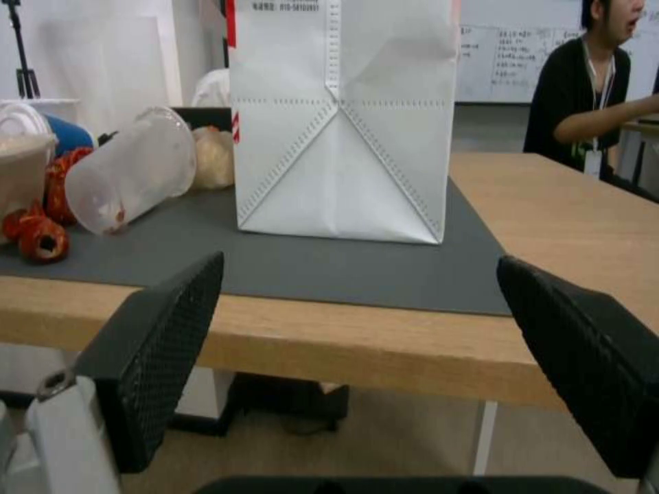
How far back from the lens is point 244,189? Report lengths in centimeters. A rough figure will do. Answer in a sentence.
Answer:
Point 244,189 sits about 32 cm away.
How far off is point 47,234 from whoever took this picture? Report lengths in centimeters. A rough figure will do. Tell me briefly.
Answer:
Around 27 cm.
How far away from the viewer does point 120,401 sit? Report lengths in centimeters. A rough figure will do. Answer in a sentence.
Answer:
It's 7 cm away.
I'd like to know how much farther point 237,72 is than point 516,370 from where the camera is. Report lengths in centimeters. A rough figure will do. Tell me briefly.
Answer:
Something like 12 cm.
As seen in the photo, which lies farther from the camera: point 484,375 or point 608,51? Answer in a sentence.
Answer:
Point 608,51, it's more distant.
